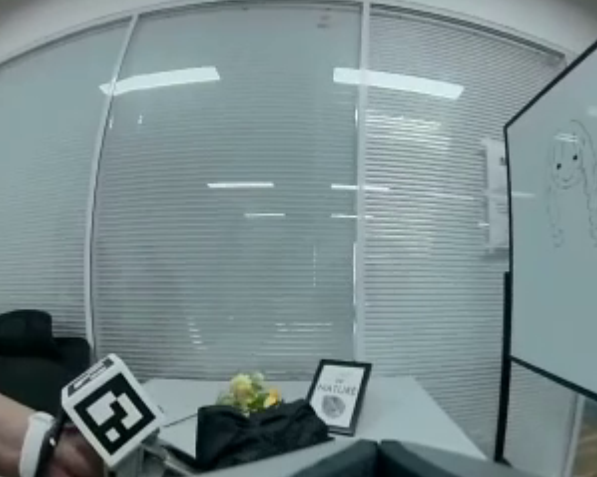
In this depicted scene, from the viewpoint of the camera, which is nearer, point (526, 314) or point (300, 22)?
point (526, 314)

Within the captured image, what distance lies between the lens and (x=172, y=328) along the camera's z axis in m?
1.171

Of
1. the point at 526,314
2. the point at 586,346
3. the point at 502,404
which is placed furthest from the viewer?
the point at 502,404

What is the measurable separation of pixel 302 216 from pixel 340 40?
33.09 inches

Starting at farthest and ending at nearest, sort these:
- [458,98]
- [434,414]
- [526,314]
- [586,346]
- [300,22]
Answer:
1. [300,22]
2. [458,98]
3. [526,314]
4. [434,414]
5. [586,346]

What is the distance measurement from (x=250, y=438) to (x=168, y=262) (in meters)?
1.040

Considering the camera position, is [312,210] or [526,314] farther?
[312,210]

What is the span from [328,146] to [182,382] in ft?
3.535

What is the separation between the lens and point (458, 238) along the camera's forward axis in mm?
1117

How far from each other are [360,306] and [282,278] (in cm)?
31.6

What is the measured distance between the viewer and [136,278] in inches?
47.77

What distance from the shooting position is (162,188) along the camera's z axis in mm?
1252

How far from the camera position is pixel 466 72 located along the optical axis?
1228 millimetres

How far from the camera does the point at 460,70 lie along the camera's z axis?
1232 mm

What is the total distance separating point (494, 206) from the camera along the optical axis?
1.105 m

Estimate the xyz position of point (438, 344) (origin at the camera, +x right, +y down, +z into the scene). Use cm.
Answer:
(55.1, 42.1, 106.1)

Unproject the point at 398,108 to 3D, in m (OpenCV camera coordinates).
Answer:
(0.402, -0.570, 1.219)

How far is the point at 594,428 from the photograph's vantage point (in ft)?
3.113

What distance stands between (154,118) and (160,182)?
30.1cm

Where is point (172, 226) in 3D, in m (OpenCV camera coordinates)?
(-0.502, -0.055, 1.225)

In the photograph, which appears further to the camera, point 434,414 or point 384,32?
point 384,32

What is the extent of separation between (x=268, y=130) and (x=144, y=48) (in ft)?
2.702

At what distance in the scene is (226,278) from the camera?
1174 mm
